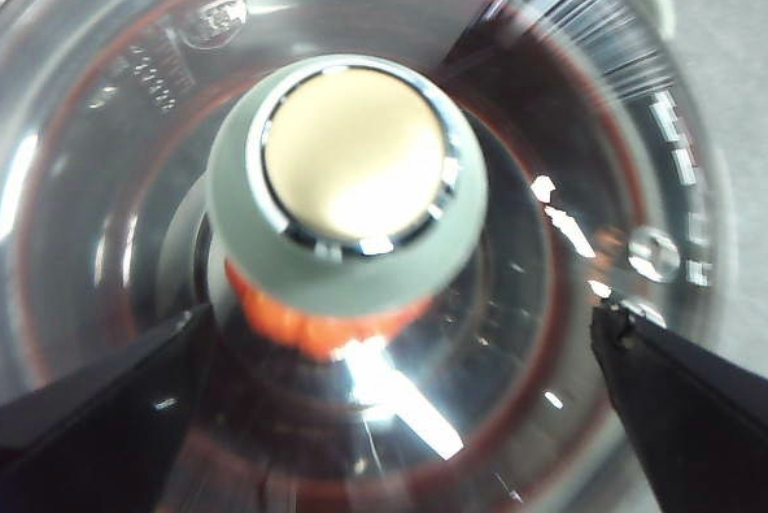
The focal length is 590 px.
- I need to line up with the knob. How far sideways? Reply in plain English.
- The sideways correction needed to align the end effector with the knob is 13 mm left.
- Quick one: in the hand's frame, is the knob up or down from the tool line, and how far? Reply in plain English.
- In the gripper's frame, the knob sits relative to its pointing line, up or down, at 30 mm up.
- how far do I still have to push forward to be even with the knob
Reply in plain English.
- Along the tool axis, the knob sits beyond the tool tip by 10 mm.
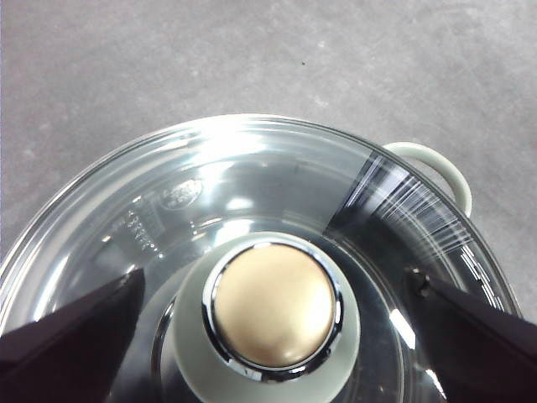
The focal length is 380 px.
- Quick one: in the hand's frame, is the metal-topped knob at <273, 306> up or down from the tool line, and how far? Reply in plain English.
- In the gripper's frame, the metal-topped knob at <273, 306> sits relative to its pointing line, up or down, at 4 mm down.
